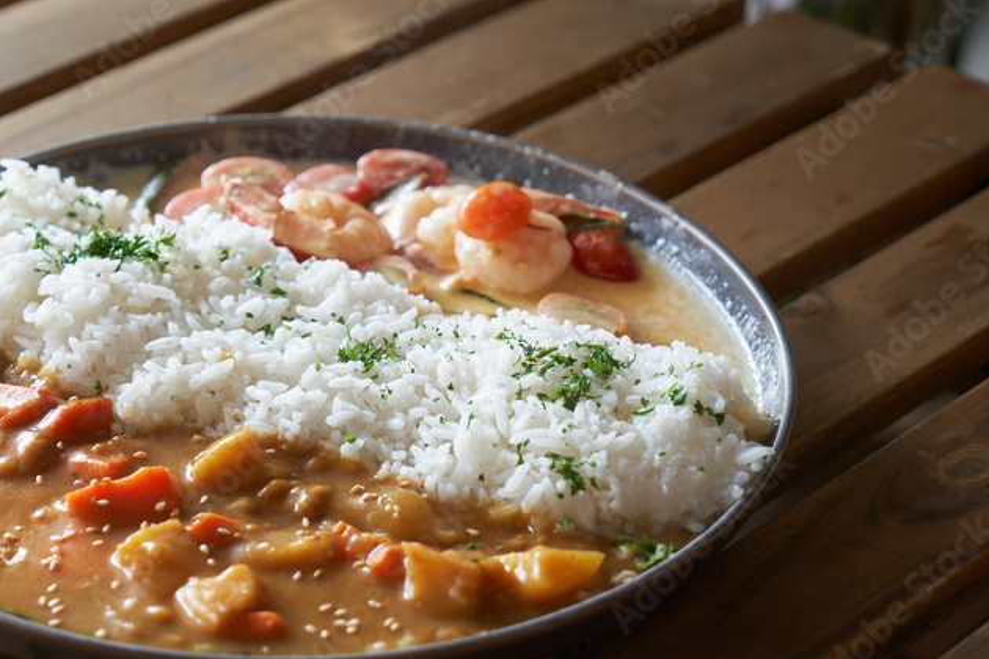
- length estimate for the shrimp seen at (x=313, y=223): 5.5 cm.
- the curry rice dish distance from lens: 60.1 cm.
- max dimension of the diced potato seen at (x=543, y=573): 2.9 cm.
